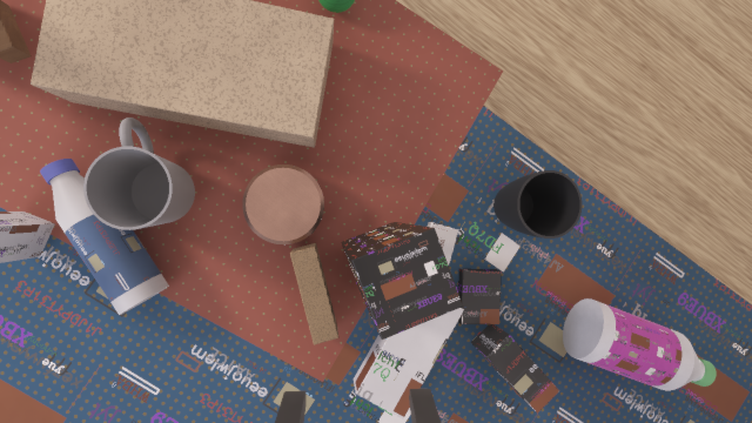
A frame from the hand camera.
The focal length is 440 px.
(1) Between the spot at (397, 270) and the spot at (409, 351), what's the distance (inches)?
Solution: 7
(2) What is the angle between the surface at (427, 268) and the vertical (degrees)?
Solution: 90
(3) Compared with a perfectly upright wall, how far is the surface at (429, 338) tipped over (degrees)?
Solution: 90
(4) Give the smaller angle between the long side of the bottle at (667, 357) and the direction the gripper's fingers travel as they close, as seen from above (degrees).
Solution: 21
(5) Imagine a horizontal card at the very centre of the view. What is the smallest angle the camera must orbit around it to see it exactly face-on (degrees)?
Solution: 7
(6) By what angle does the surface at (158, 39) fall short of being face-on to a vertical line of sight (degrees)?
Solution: 0
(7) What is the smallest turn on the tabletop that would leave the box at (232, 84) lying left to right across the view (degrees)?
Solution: 10
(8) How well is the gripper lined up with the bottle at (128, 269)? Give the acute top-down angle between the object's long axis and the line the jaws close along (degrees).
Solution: 59
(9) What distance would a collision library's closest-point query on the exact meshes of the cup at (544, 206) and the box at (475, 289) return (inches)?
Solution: 2
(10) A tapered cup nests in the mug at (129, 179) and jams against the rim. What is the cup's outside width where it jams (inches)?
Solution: 3
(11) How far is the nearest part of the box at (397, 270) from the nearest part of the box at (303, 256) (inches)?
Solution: 1
